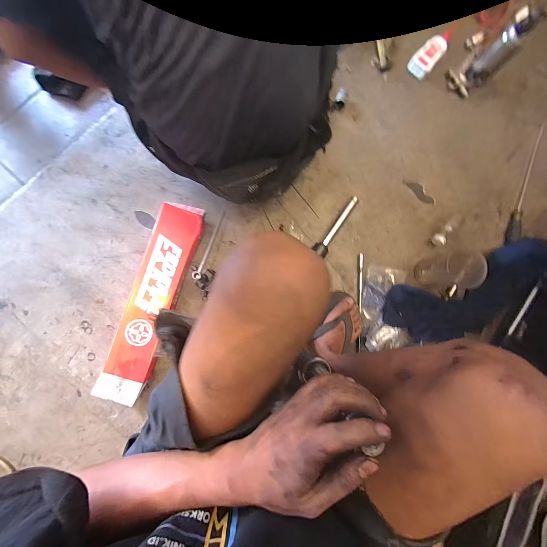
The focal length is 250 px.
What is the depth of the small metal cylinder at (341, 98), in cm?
69.9
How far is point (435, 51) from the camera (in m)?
0.723
